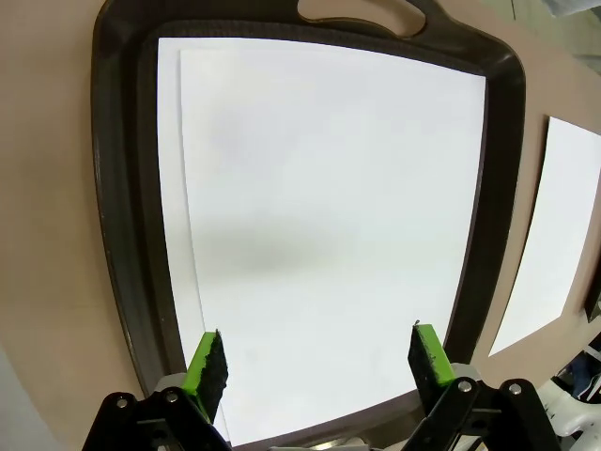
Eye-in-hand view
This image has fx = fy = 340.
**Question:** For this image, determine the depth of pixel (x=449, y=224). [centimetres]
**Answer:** 25.3 cm

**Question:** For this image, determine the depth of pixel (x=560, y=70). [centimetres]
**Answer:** 25.8 cm

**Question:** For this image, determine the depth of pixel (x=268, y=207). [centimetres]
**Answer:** 19.3 cm

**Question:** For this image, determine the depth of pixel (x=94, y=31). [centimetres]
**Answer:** 10.9 cm

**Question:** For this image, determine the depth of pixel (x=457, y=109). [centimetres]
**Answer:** 21.9 cm

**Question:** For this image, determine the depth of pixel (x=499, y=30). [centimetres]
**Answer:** 21.2 cm

